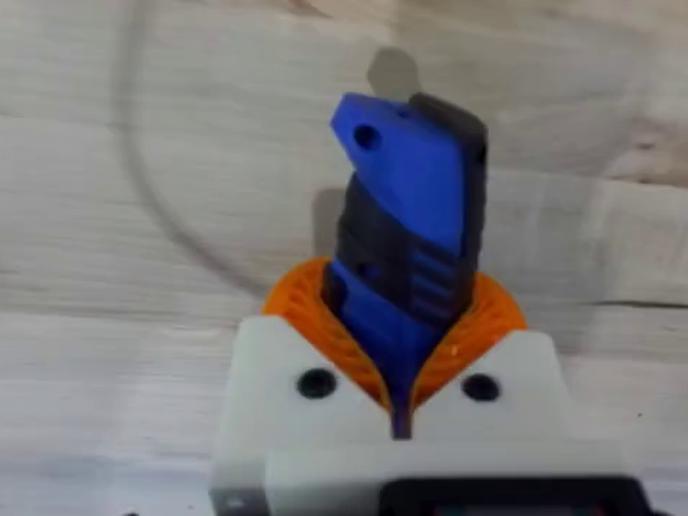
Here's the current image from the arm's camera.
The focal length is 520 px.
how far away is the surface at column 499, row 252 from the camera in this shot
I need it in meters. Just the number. 0.227
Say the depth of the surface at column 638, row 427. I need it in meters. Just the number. 0.278
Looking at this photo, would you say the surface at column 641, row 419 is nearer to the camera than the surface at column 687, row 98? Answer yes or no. No.
